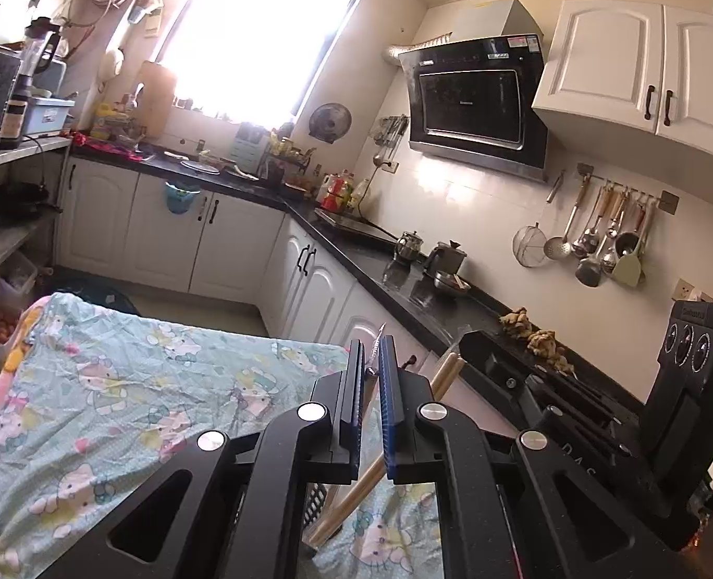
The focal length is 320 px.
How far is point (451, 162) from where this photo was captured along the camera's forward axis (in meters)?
1.508

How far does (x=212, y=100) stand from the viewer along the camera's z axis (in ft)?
5.505

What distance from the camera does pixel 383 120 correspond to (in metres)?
2.055

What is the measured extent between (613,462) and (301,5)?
102.64 inches

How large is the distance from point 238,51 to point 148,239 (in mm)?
1365

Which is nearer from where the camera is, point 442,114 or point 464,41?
point 464,41

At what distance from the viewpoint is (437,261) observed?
1.273m

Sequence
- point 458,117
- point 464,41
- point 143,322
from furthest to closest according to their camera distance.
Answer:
point 458,117 > point 464,41 > point 143,322

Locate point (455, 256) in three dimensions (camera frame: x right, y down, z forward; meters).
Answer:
(0.410, -0.134, 1.282)

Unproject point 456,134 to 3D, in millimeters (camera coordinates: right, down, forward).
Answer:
(474, -734, 1347)

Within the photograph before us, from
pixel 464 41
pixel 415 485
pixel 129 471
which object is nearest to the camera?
pixel 129 471

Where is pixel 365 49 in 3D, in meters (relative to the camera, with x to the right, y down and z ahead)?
(0.053, -1.756, 1.879)

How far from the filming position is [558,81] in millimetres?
724

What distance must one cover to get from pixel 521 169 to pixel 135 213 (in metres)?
1.749

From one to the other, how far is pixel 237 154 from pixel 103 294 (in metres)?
1.198

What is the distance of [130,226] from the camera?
4.218 feet

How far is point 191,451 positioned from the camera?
0.062 m

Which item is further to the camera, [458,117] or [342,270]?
[458,117]

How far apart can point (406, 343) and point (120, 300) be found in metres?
1.412

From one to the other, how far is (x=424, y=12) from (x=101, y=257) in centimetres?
289.2

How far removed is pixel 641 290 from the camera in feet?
2.375

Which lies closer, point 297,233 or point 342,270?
point 342,270

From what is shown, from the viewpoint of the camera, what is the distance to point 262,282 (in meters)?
1.791
